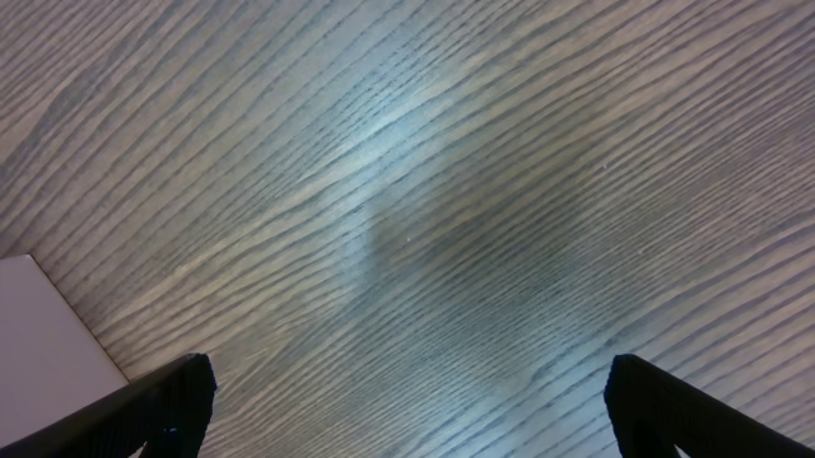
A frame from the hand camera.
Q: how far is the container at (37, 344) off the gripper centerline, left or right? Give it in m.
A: left: 0.201 m
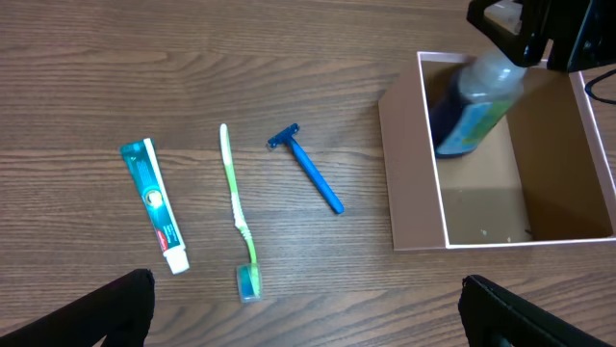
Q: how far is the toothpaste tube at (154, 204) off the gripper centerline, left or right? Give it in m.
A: left: 0.151 m
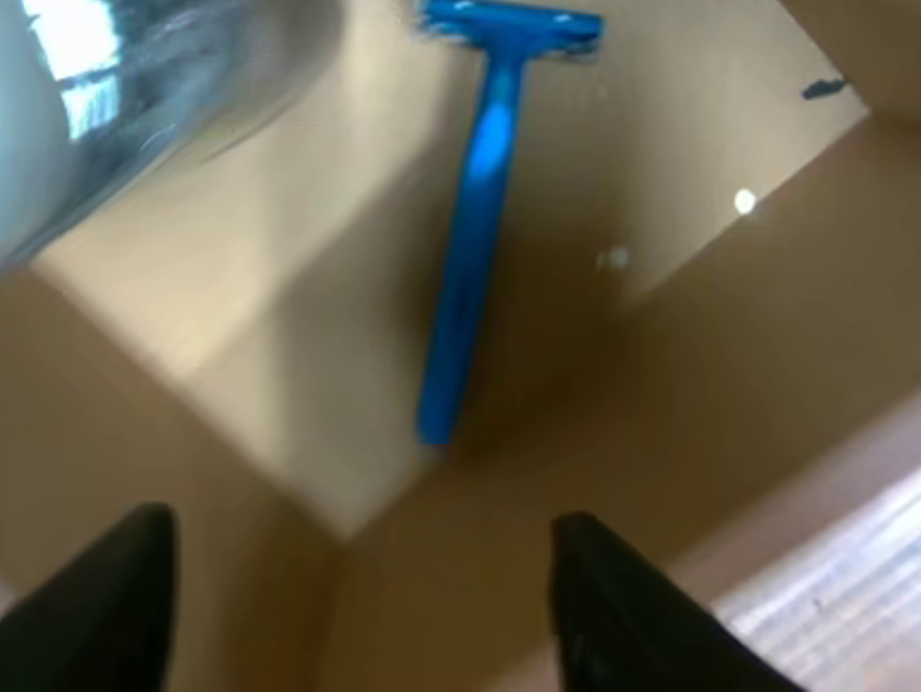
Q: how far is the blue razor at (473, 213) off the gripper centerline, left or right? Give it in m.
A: right: 0.026 m
